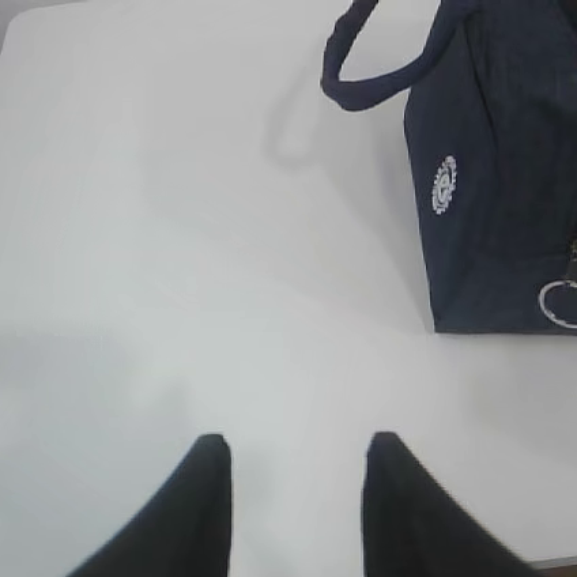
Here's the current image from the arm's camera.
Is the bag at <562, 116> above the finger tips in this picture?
yes
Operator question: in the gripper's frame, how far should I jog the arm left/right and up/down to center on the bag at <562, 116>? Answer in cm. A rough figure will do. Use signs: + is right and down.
(12, -4)
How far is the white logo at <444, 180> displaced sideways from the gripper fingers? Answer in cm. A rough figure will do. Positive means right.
9
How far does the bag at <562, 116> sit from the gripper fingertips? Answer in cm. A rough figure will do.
24
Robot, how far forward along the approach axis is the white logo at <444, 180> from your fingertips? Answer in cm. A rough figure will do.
29
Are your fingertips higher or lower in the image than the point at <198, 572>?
higher
